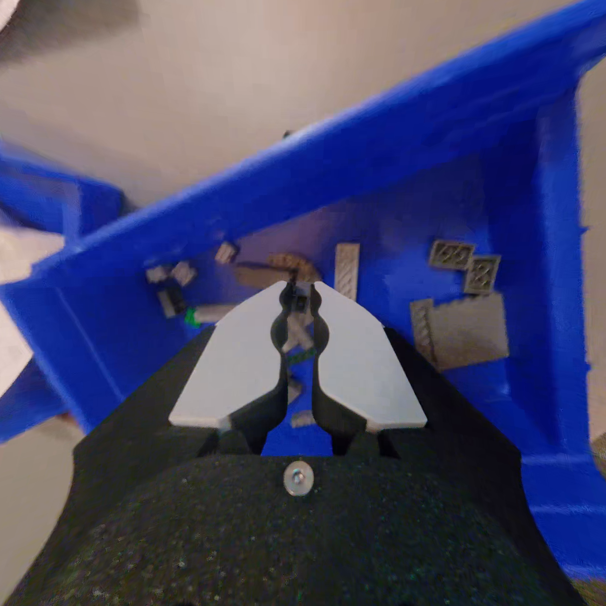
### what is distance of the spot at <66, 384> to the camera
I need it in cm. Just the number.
16.0

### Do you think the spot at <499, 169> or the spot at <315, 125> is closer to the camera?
spot at <315, 125>

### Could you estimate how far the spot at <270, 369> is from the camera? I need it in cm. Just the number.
7.7

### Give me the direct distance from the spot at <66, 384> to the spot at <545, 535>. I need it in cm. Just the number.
28.5

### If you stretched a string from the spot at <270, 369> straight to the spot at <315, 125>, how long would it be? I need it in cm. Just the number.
7.9

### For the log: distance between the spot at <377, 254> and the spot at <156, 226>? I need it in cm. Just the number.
14.0

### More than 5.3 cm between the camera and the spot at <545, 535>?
yes

